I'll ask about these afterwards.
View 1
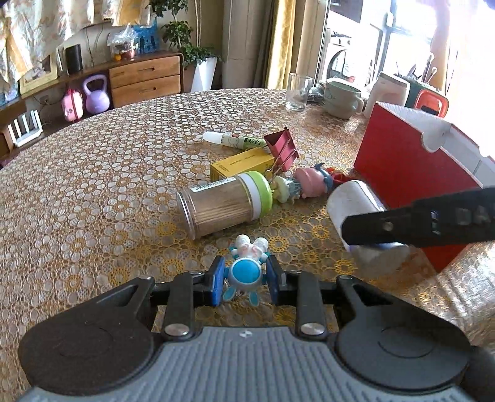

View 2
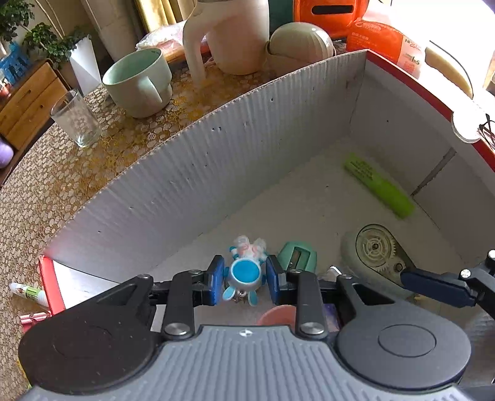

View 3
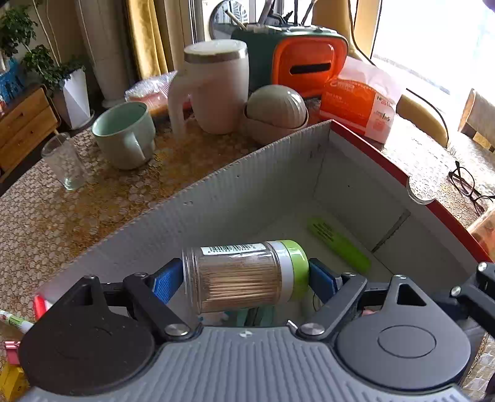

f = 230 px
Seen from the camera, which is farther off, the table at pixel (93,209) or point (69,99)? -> Point (69,99).
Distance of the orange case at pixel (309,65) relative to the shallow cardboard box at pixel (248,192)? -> 29.2 centimeters.
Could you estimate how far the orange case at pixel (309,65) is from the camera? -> 33.0 centimeters.
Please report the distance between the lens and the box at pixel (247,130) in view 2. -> 13.6 centimeters.
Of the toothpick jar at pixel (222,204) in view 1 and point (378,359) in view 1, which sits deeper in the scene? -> The toothpick jar at pixel (222,204) in view 1.
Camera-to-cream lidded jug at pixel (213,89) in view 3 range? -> 27.7 centimeters.
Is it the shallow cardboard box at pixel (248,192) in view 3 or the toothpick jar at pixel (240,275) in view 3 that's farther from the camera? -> The shallow cardboard box.
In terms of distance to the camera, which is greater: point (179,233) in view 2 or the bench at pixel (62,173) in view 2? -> The bench at pixel (62,173) in view 2.
